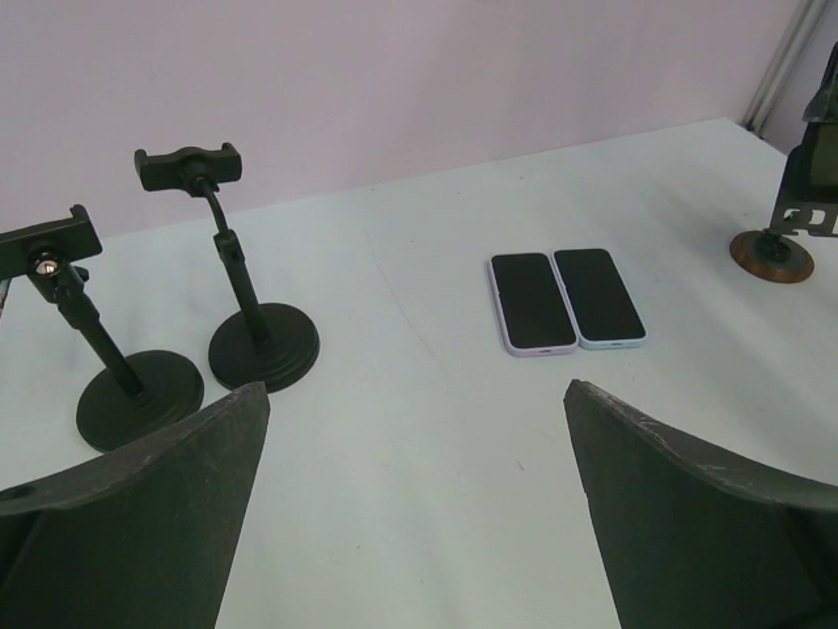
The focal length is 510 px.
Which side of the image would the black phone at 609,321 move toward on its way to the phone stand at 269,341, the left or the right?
left
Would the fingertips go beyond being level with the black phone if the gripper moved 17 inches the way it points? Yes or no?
yes
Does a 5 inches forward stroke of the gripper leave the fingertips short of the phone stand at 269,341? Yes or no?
yes
